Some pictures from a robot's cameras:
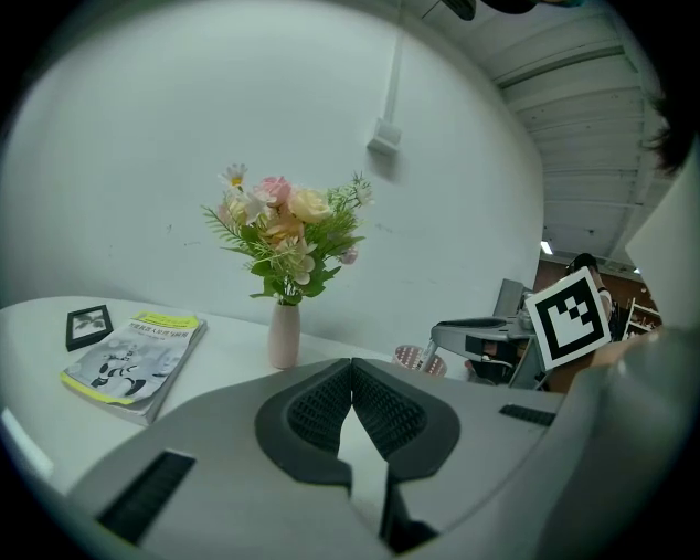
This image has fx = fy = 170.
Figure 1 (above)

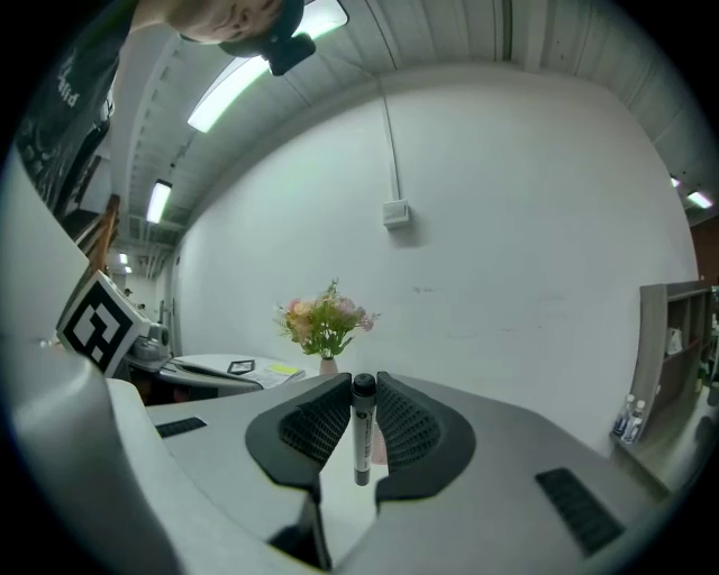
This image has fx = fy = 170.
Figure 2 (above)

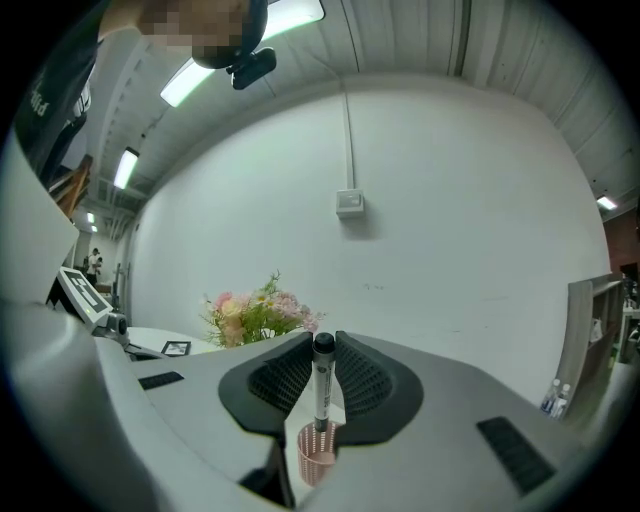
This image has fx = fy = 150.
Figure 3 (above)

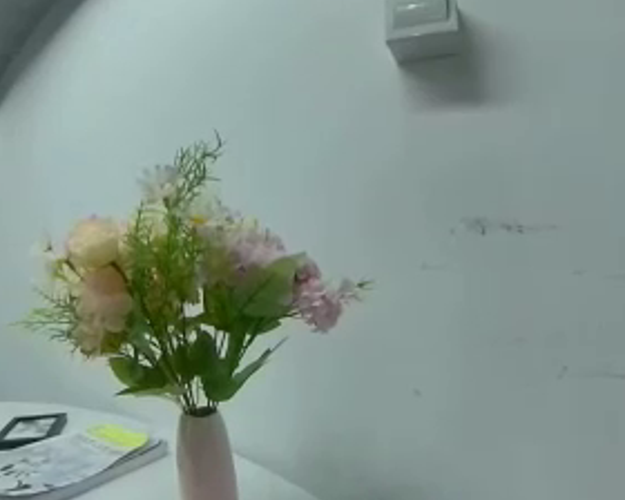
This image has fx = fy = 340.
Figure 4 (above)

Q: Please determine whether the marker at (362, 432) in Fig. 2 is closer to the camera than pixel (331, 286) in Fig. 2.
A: Yes.
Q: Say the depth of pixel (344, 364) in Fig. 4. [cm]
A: From where the picture was taken, pixel (344, 364) in Fig. 4 is about 39.8 cm away.
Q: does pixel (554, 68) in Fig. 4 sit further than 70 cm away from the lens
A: No.
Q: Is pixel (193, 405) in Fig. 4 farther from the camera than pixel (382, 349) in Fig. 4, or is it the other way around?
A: Given pixel (193, 405) in Fig. 4 and pixel (382, 349) in Fig. 4, the farther one from the lens is pixel (382, 349) in Fig. 4.
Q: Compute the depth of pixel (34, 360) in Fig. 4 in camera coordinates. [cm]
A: Measured from the camera, pixel (34, 360) in Fig. 4 is 89.4 cm away.
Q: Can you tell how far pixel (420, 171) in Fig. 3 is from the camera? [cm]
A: The camera's distance to pixel (420, 171) in Fig. 3 comes out to 45.5 cm.
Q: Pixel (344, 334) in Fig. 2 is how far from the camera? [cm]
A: From the lens, pixel (344, 334) in Fig. 2 is about 46.6 cm away.
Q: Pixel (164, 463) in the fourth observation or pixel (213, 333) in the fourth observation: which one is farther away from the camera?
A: Looking at pixel (164, 463) in the fourth observation and pixel (213, 333) in the fourth observation, the one further back is pixel (164, 463) in the fourth observation.
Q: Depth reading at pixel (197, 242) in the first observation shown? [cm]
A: Along the camera's viewing axis, pixel (197, 242) in the first observation shown is 33.2 cm out.
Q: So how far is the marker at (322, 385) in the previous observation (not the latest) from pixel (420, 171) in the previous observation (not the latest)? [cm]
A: A string stretched from the marker at (322, 385) in the previous observation (not the latest) to pixel (420, 171) in the previous observation (not the latest) would measure 65.6 cm.
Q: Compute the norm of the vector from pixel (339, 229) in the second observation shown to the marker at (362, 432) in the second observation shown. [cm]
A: A string stretched from pixel (339, 229) in the second observation shown to the marker at (362, 432) in the second observation shown would measure 69.2 cm.
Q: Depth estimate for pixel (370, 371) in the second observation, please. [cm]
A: The depth of pixel (370, 371) in the second observation is 58.2 cm.
